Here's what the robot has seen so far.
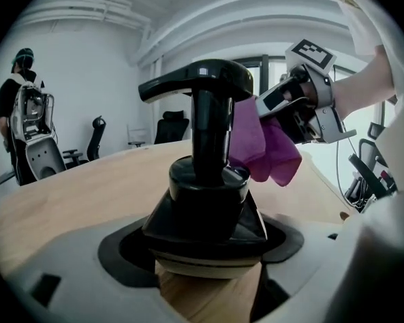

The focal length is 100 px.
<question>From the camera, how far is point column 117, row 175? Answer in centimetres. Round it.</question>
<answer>22</answer>
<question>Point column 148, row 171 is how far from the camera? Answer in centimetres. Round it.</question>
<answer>24</answer>
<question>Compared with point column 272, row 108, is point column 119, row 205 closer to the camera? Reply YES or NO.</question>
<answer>NO.</answer>
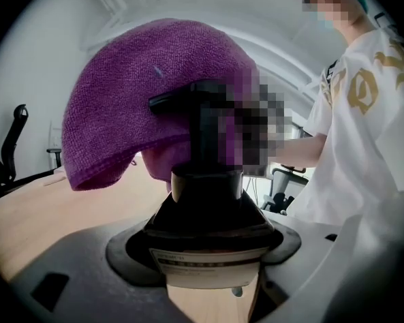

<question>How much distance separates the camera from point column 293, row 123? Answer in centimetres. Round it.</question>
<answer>127</answer>
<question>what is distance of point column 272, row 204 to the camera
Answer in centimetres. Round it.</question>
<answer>68</answer>
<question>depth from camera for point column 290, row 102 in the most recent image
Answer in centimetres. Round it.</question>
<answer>96</answer>
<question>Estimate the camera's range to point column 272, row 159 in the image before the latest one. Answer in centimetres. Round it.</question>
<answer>13</answer>
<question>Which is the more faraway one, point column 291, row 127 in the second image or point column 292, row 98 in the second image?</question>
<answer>point column 291, row 127 in the second image</answer>
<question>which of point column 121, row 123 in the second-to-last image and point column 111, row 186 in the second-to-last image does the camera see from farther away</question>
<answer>point column 121, row 123 in the second-to-last image</answer>
